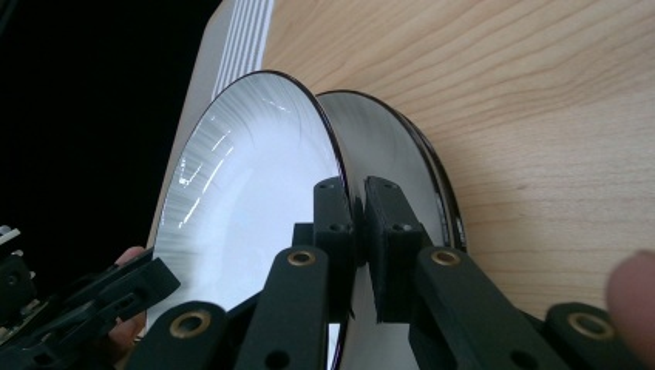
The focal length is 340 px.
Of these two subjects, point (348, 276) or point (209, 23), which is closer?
point (348, 276)

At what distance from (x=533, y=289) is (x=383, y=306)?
6.4cm

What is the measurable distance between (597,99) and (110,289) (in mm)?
248

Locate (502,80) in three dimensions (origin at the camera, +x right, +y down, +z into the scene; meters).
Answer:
(0.073, -0.043, 0.139)

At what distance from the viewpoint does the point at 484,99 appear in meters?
0.14

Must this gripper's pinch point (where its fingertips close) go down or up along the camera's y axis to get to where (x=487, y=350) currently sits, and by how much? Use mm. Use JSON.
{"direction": "down", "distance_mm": 17}

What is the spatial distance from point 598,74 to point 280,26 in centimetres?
30.7

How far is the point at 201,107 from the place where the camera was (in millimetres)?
524

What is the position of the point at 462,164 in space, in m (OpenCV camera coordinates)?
(0.058, -0.009, 0.143)

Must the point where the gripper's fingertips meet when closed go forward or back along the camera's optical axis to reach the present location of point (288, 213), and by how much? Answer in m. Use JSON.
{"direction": "forward", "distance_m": 0.062}

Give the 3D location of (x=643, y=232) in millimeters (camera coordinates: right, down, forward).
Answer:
(88, 13, 93)

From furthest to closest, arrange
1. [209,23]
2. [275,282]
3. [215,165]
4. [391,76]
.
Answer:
[209,23] → [215,165] → [391,76] → [275,282]

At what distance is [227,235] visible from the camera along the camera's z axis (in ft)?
0.69

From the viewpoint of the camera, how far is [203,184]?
0.22m

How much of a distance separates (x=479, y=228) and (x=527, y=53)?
0.07 meters

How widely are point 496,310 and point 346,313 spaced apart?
0.114 feet

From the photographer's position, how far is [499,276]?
11.9 centimetres

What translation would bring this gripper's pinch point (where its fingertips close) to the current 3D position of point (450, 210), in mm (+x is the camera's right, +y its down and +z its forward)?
(23, 0, -25)

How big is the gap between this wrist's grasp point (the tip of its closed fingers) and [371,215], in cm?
2.5

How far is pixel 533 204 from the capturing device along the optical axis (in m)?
0.12

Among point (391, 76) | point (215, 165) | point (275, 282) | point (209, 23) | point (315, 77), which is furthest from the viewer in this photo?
point (209, 23)

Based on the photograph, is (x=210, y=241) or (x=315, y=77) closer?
(x=210, y=241)

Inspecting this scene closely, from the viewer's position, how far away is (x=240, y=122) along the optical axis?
0.648 ft

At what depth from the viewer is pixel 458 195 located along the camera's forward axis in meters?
0.14

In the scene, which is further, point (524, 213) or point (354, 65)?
point (354, 65)

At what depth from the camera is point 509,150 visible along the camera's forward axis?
12.9 centimetres

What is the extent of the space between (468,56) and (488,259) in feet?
0.31
